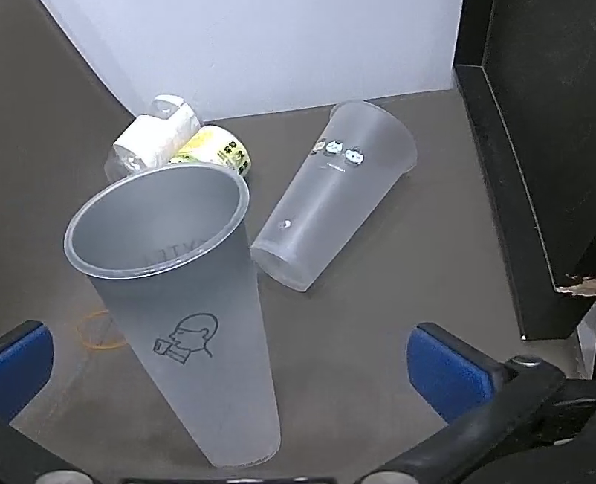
**How far is the surface at 193,347 from where the picture was taken? Measure in millimetres. Use a full sentence.**
The surface at 193,347 lies at roughly 236 mm from the camera.

**Which one's further back, the surface at 371,465 or the surface at 142,36? Use a full sentence.**
Between the surface at 371,465 and the surface at 142,36, the more distant from the lens is the surface at 142,36.

**Given 600 mm, is the surface at 379,267 nearer the camera than that?**
Yes.

**Who's farther from the camera here, the surface at 235,397 or the surface at 536,254? Use a full sentence.**
Of the surface at 235,397 and the surface at 536,254, the more distant from the viewpoint is the surface at 536,254.

**please estimate depth for the surface at 418,138
Measure in millimetres. Use a full sentence.**
Seen from the camera, the surface at 418,138 lies at a depth of 527 mm.

